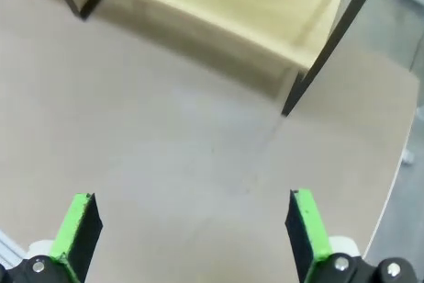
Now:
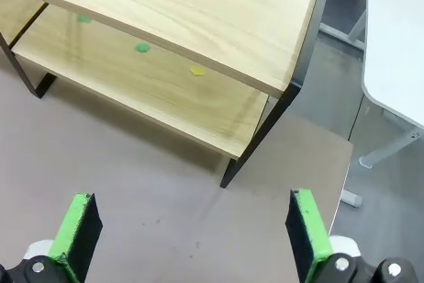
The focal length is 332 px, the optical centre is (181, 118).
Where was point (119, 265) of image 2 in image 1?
[166, 198]
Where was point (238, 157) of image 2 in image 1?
[307, 70]
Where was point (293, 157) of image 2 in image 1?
[360, 87]
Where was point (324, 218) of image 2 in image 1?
[392, 156]
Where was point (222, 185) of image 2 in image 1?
[284, 111]
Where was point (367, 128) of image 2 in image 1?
[422, 82]
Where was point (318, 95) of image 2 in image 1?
[374, 44]
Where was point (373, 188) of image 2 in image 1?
out of view
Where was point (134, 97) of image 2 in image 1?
[189, 1]
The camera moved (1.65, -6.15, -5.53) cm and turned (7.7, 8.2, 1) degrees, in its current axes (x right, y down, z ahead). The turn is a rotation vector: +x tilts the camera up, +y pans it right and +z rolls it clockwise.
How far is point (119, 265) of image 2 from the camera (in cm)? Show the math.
In image 1: (166, 198)
Lens distortion: too large to triangulate
Depth by eye ≈ 51.2 cm
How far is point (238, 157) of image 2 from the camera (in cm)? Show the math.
In image 1: (307, 70)
Lens distortion: too large to triangulate
Depth by eye ≈ 43.7 cm
